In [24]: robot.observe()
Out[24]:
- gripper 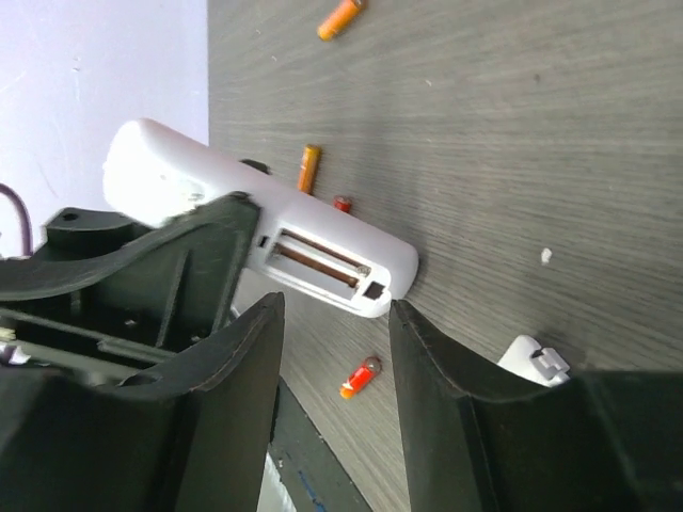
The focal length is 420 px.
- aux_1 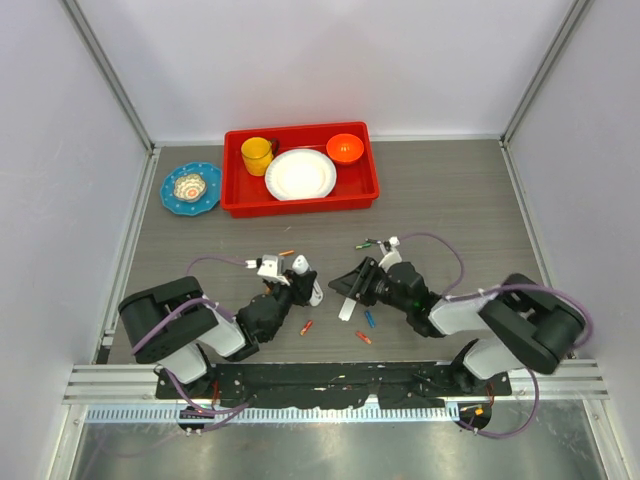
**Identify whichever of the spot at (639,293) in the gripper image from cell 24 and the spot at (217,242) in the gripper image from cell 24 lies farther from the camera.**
The spot at (217,242) in the gripper image from cell 24 lies farther out.

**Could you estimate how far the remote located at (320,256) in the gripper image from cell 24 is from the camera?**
18.6 cm or so.

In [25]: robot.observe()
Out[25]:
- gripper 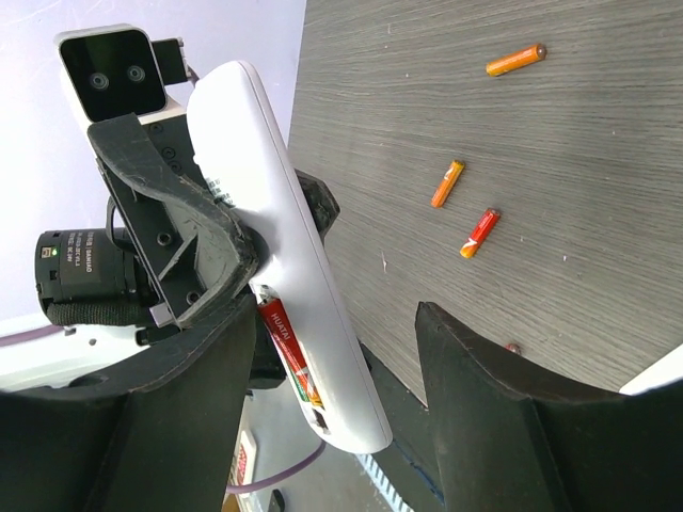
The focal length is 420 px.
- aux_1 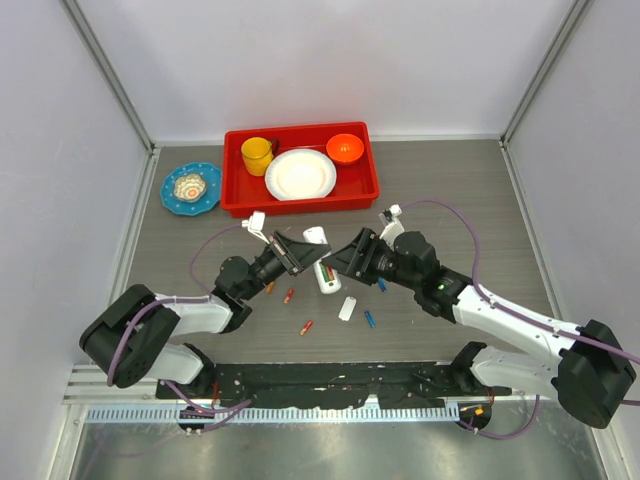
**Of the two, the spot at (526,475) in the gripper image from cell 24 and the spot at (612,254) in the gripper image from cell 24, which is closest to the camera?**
The spot at (526,475) in the gripper image from cell 24 is closer.

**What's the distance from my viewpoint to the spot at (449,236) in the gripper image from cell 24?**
18.4 cm or so.

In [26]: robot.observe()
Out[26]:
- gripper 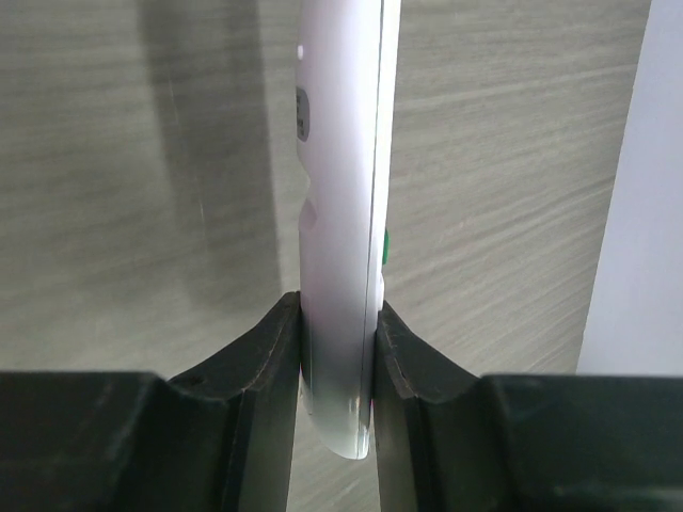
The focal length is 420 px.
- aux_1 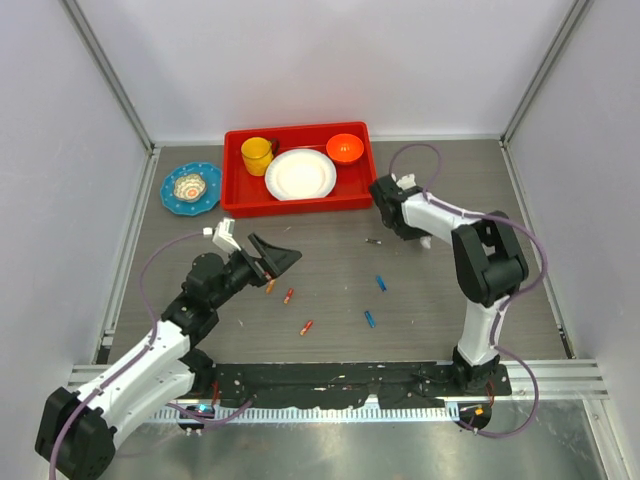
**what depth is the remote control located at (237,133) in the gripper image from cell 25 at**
It's about 12.4 cm away.

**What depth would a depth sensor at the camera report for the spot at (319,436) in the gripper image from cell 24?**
Depth: 32.6 cm.

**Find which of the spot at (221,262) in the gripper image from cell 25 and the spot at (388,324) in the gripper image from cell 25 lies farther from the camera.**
The spot at (388,324) in the gripper image from cell 25 is further away.

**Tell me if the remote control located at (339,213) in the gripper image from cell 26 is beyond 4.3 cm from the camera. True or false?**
true

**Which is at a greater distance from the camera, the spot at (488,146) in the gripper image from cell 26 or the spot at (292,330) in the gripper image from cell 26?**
The spot at (488,146) in the gripper image from cell 26 is further away.

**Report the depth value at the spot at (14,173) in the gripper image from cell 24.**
Close to 56.9 cm.

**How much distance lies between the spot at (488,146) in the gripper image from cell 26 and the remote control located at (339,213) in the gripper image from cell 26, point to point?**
I get 16.7 cm.

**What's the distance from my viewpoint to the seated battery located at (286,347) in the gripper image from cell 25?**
It's about 14.4 cm away.

